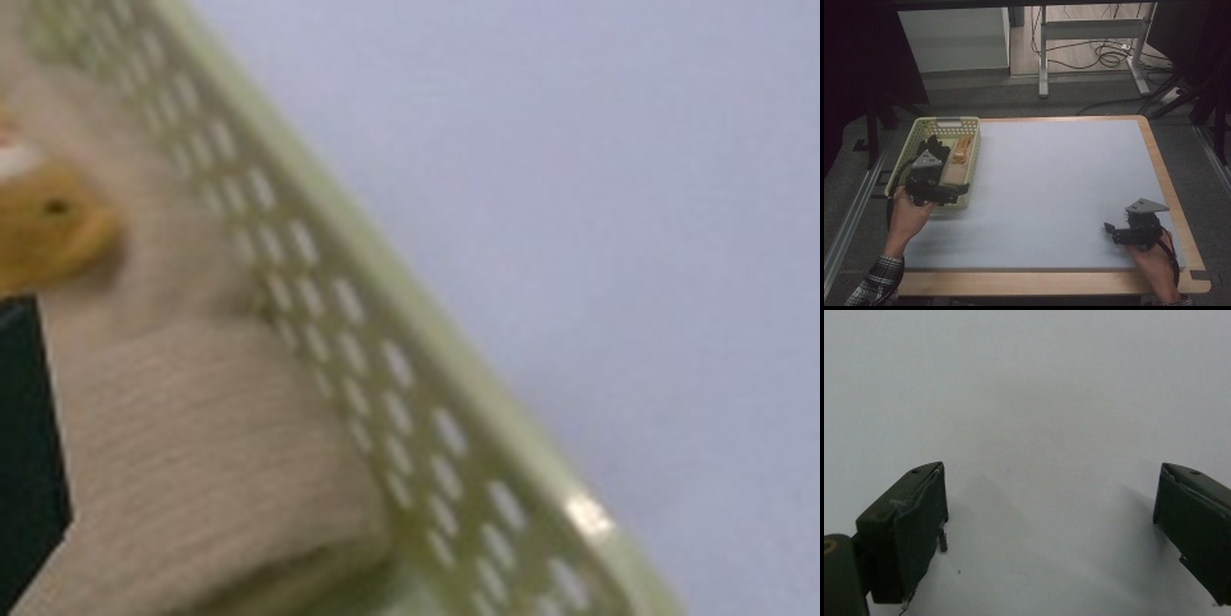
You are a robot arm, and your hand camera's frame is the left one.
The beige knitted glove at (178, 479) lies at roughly 7.0 in from the camera.
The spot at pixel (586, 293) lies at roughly 10.0 in from the camera.
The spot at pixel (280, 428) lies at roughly 7.4 in from the camera.
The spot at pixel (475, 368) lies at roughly 5.8 in from the camera.
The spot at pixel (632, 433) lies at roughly 9.0 in from the camera.
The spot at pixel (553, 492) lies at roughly 5.4 in from the camera.
